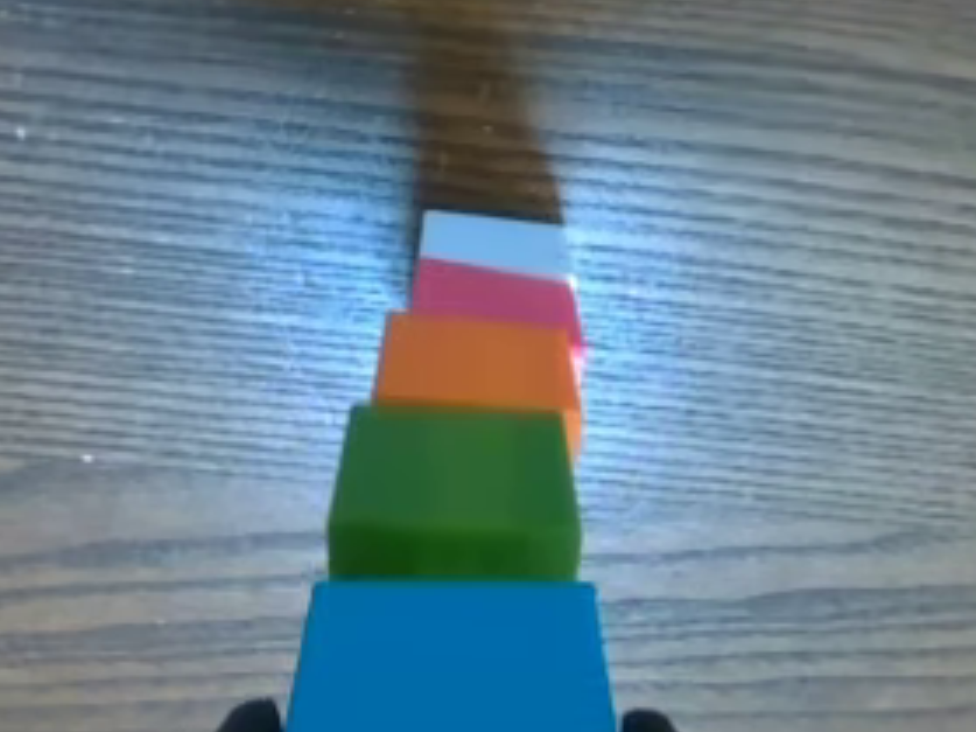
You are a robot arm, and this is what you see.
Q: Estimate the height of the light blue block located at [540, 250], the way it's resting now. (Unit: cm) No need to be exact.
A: 2 cm
